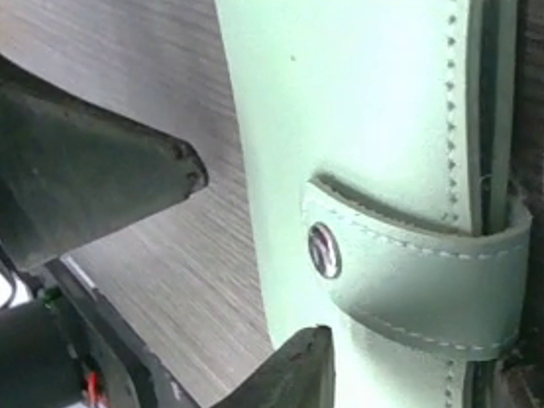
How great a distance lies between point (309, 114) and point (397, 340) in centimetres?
4.1

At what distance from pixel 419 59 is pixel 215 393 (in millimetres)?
233

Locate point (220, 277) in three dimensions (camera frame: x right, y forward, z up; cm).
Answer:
(-1.5, 27.6, -2.4)

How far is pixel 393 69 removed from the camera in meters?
0.123

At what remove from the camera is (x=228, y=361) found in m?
0.298

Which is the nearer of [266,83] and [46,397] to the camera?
[266,83]

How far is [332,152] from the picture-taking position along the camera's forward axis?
0.475 feet

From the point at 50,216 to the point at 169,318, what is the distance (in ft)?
0.340

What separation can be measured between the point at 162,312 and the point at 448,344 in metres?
0.235

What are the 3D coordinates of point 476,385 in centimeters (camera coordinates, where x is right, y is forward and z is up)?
(3.4, 13.8, -3.0)

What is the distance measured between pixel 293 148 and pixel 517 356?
2.17 inches

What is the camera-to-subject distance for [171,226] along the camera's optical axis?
12.00 inches

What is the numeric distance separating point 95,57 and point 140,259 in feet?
0.276

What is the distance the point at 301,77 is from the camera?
0.145 m

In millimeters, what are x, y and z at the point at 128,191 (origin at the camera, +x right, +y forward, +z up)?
(-37, 240, 3)

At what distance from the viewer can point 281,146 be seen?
0.161 metres

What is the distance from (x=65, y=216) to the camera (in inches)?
9.95

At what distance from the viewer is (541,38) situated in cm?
11.6

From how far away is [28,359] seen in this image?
18.10 inches
